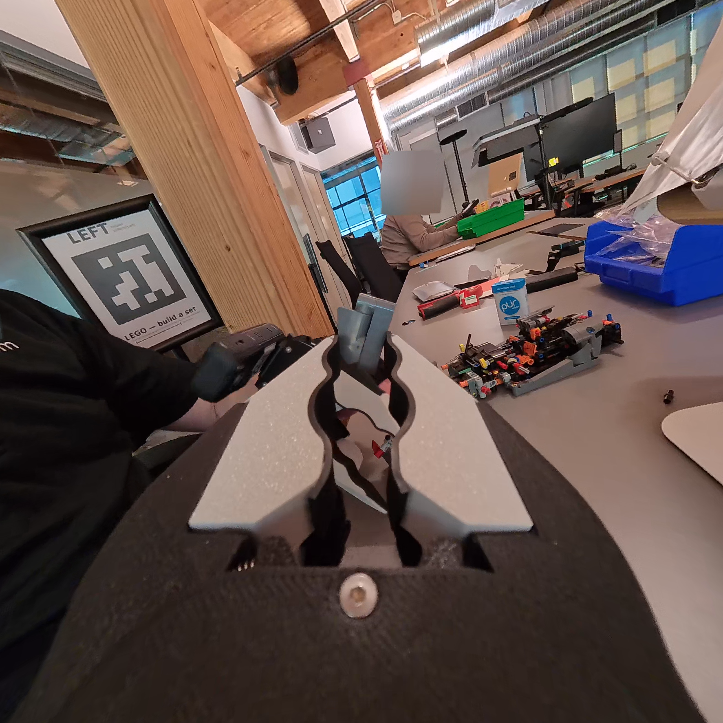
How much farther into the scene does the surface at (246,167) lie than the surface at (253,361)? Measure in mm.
404 millimetres.
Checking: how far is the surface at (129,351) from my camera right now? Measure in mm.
429 millimetres.
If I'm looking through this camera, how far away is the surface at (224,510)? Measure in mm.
65 millimetres.
